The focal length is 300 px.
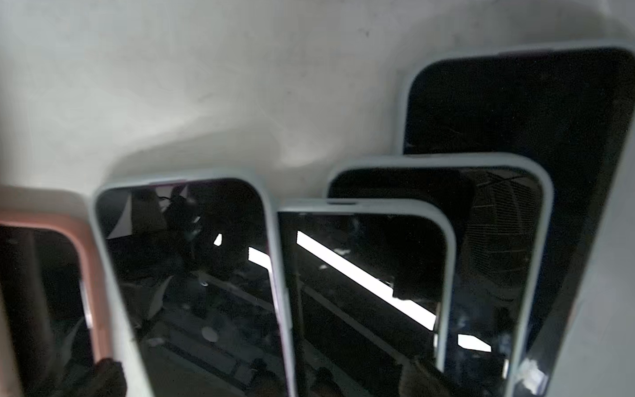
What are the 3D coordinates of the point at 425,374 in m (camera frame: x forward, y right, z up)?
(0.092, 0.030, -0.048)

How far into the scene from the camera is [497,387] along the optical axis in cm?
13.7

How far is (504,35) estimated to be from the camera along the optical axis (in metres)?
0.120

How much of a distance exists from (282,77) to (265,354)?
10.7 cm

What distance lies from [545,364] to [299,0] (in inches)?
7.01

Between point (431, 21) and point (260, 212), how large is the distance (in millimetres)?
89

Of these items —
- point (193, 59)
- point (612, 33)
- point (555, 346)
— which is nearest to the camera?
point (193, 59)

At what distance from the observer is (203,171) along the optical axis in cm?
10.8

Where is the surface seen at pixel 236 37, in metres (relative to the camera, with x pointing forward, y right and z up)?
(0.105, -0.030, 0.054)

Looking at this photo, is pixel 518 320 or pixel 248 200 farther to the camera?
pixel 518 320

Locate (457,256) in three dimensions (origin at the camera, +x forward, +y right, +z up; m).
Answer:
(0.119, 0.050, -0.020)

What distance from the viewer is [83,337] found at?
0.117 metres

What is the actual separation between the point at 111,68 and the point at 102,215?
51 mm

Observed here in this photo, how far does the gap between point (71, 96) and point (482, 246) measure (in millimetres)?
161

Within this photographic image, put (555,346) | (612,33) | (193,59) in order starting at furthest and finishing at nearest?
(555,346), (612,33), (193,59)

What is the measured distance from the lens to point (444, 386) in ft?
0.276

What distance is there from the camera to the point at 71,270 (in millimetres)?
109

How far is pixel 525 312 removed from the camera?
0.420 ft

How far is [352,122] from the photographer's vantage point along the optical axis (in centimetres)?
12.1

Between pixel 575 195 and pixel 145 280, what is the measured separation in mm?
168

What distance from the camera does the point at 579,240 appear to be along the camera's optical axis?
0.436 feet
